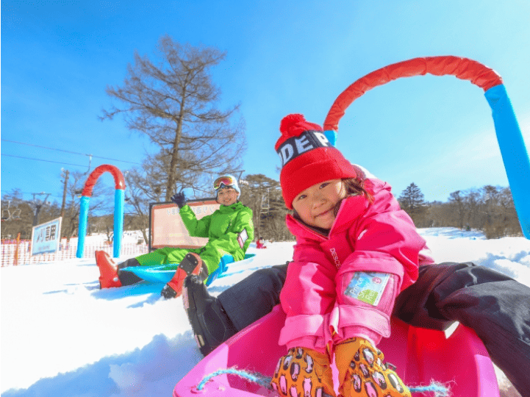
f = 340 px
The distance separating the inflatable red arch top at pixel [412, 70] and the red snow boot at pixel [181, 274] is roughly 2.19 metres.
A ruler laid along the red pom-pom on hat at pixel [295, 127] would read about 0.12 metres.
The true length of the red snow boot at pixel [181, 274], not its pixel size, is 0.26 metres.
